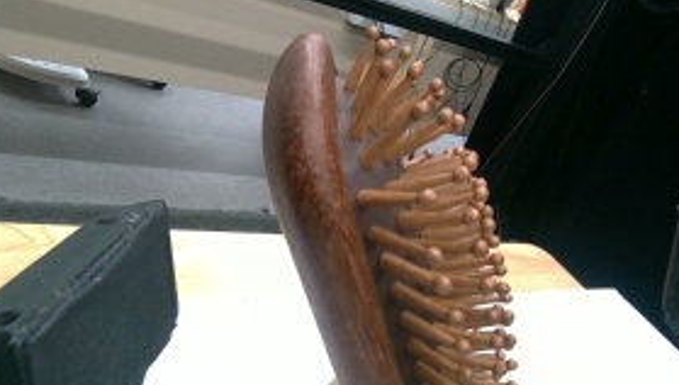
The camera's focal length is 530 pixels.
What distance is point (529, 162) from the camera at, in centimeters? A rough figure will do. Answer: 138
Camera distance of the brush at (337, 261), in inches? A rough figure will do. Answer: 3
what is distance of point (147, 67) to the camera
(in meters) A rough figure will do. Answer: 1.30
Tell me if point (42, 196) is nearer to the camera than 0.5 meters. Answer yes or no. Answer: No.
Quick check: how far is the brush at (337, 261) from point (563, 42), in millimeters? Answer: 1360
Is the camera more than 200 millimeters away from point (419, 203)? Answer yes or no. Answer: No.
